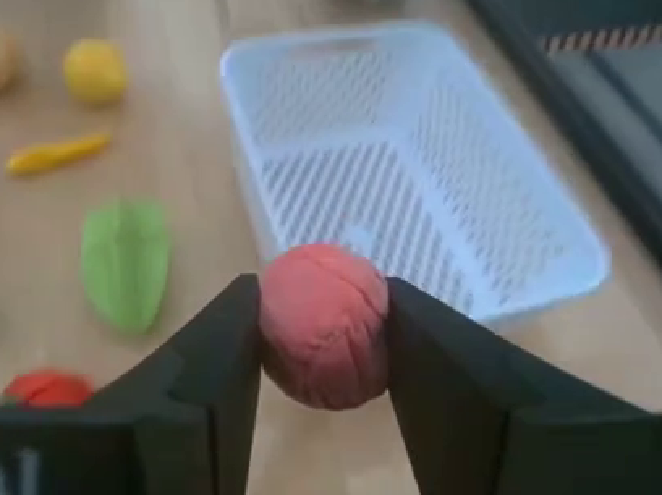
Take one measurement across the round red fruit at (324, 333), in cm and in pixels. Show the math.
True size ≈ 3.2 cm
Edges: (324, 245), (324, 408)
Apparent size = 408 - 245 = 163 px
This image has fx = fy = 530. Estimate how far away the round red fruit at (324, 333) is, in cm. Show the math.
Distance = focal length · true size / apparent size = 530 · 3.2 / 163 = 10.4 cm
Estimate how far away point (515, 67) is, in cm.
45.6
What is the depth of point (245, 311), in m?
0.087
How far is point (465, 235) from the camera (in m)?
0.344
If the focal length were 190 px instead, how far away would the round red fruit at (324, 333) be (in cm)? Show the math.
Distance = focal length · true size / apparent size = 190 · 3.2 / 163 = 3.7 cm
